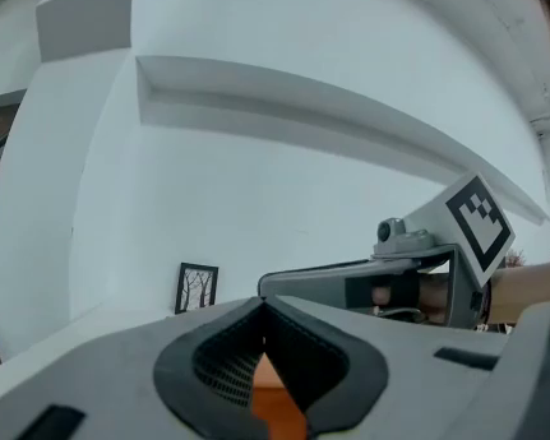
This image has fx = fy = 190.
[request] From this vantage point, how far off is the spot at pixel (x=84, y=180)? (Unit: millimeters)
[reply] 314
[request] From this vantage point, how far off is the spot at pixel (x=199, y=29)? (Unit: millimeters)
[reply] 402
[request] From this vantage point, how far off is the spot at pixel (x=373, y=197)? (Unit: millimeters)
[reply] 689
[request] From this vantage point, how far off is the spot at pixel (x=225, y=100)? (Unit: millimeters)
[reply] 574
[request] From this vantage point, how far off is the spot at pixel (x=165, y=209)? (Unit: millimeters)
[reply] 524
[request] From this vantage point, how far off is the spot at pixel (x=414, y=61)? (Unit: millimeters)
[reply] 605
[request] distance from camera to the spot at pixel (x=264, y=115)? (Unit: millimeters)
[reply] 604
[request] Taking depth into account, what's the distance between the spot at pixel (x=414, y=61) and the spot at pixel (x=199, y=29)? (Unit: millimeters)
[reply] 899
